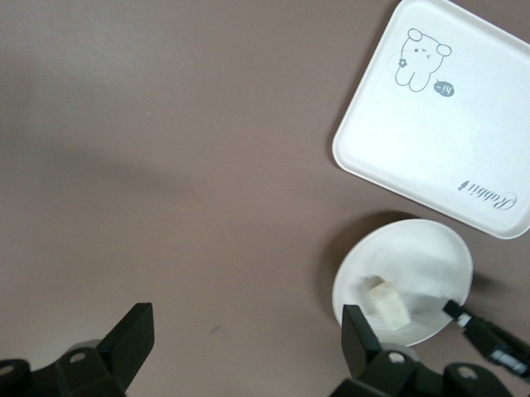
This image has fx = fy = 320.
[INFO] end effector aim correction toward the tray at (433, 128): 222 millimeters right, 135 millimeters up
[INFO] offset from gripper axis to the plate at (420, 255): 227 millimeters right, 40 millimeters down
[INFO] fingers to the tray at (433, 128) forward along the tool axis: 258 millimeters
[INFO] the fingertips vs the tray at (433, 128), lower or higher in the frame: lower
